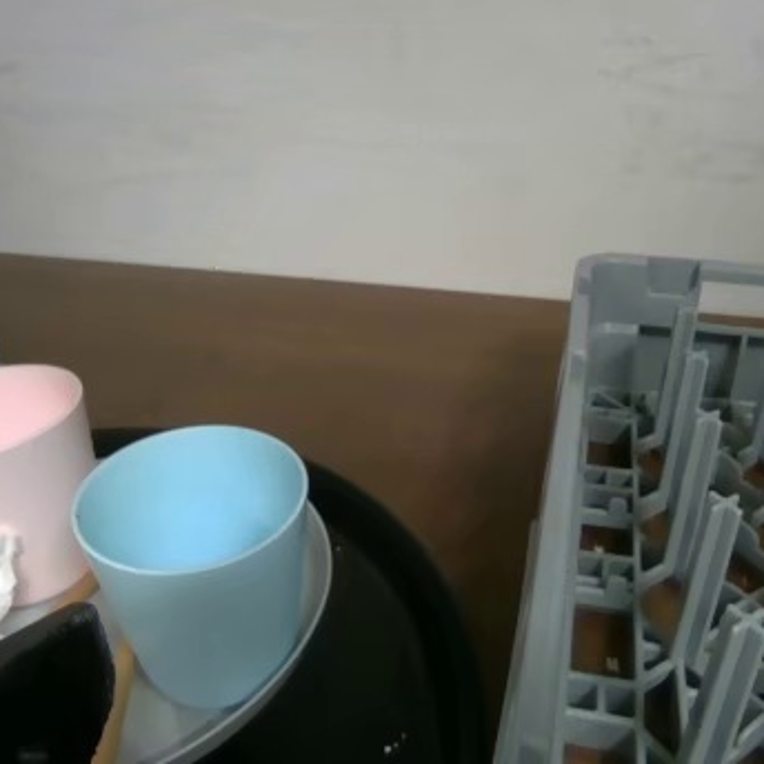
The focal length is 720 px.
Question: Need the small blue cup @ x=192, y=505's length.
Answer: 9.5 centimetres.

Question: Looking at the small blue cup @ x=192, y=505, how wide is it?
Answer: 6.6 centimetres.

Question: Give me the range from the camera to the small blue cup @ x=192, y=505.
Answer: 27.8 centimetres.

